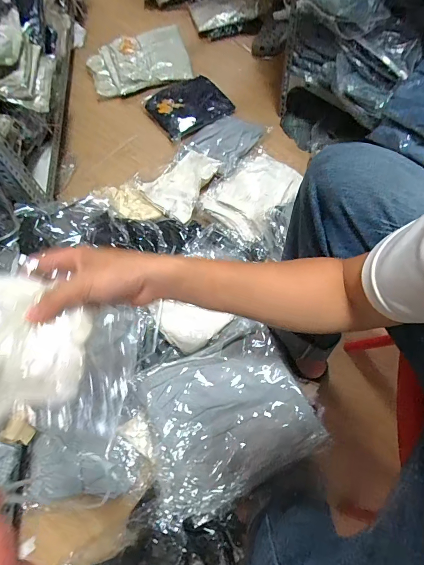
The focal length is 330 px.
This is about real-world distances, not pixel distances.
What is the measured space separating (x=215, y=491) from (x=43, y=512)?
0.432 m

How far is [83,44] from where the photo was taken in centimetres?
134.3

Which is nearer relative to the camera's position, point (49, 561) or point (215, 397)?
point (215, 397)

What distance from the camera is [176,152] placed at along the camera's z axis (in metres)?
1.040

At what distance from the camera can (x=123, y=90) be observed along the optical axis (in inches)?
46.36

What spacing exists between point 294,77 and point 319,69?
92 millimetres

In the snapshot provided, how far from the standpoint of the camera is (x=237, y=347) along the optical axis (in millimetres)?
605

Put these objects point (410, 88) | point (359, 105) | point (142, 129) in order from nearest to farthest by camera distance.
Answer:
point (410, 88) < point (359, 105) < point (142, 129)

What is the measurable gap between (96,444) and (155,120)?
959mm

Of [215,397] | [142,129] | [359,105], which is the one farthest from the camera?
[142,129]

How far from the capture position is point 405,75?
0.757 metres

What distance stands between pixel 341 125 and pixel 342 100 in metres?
0.075

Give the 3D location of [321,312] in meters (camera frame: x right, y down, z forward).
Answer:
(0.130, 0.036, 0.386)

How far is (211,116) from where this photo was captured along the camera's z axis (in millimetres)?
1090

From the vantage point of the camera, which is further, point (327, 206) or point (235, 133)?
point (235, 133)

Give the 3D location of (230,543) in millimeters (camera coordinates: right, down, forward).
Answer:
(34, 471, 598)

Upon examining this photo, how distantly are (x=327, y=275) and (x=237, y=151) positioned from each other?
0.724 m

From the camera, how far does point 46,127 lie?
3.277 feet

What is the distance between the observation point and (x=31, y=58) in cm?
86.9

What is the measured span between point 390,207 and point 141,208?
715mm

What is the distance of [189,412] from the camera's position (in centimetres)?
55.4

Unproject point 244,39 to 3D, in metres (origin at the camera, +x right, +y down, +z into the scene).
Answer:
(0.122, -0.896, 1.240)

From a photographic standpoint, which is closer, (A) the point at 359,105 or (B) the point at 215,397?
(B) the point at 215,397
